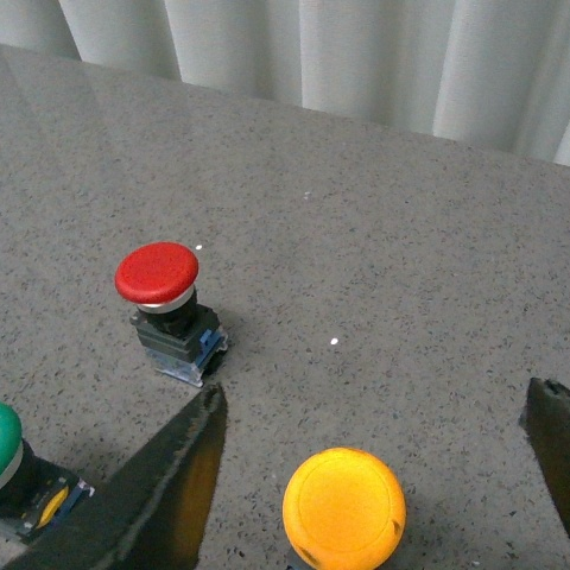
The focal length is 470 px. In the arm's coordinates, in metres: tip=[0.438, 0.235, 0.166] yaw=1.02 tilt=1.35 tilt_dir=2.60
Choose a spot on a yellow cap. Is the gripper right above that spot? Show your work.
Yellow cap: at (343, 510)
Where the gripper would land: (354, 517)
Offset right in the image: about -0.004 m
Offset up in the image: about 0.002 m
Image right, in the arm's axes = (cos(yaw), sin(yaw)) = (cos(1.02), sin(1.02)) = (0.523, 0.852)
Image up, in the arm's axes = (-sin(yaw), cos(yaw)) = (-0.852, 0.523)
Move = offset right * image right + offset up * image up = -0.004 * (0.523, 0.852) + 0.002 * (-0.852, 0.523) = (-0.004, -0.002) m
Goal = tip + move = (0.438, 0.235) + (-0.004, -0.002) = (0.434, 0.233) m
Length of the move = sqrt((-0.004)^2 + (-0.002)^2) = 0.004 m
Lined up (within 0.02 m)? 0.004 < 0.02, so yes
